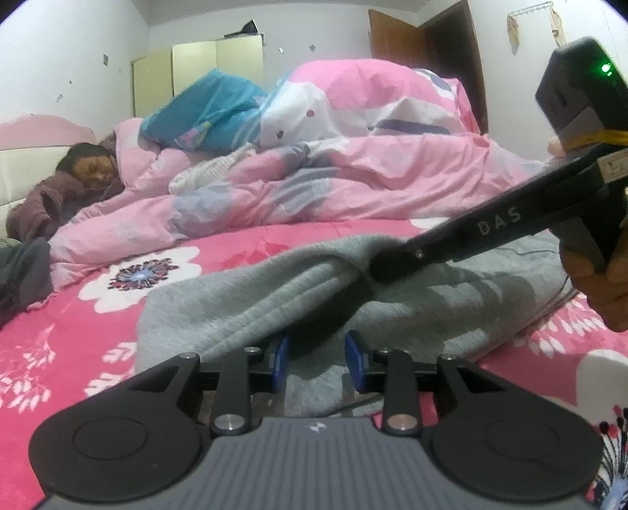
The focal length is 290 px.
Prompt: Which one is closer to the lens, the spot at (x=207, y=369) or the spot at (x=525, y=136), in this image? Tell me briefly.
Response: The spot at (x=207, y=369), it seems.

Prompt: What distance separates the spot at (x=107, y=82) from the camera? Answer in a sentence.
Response: The camera is 1279 mm from the spot at (x=107, y=82).

Prompt: How far is the spot at (x=107, y=82) from the spot at (x=525, y=136)? Tell me briefly.
Response: About 2842 mm apart.

Prompt: Depth to the spot at (x=563, y=299), please. Tell me briefly.
Response: Approximately 226 mm.

Prompt: What is the true 3D distance from the spot at (x=93, y=227) to the spot at (x=381, y=152)? Tell me briefly.
Response: Straight line: 671 mm.

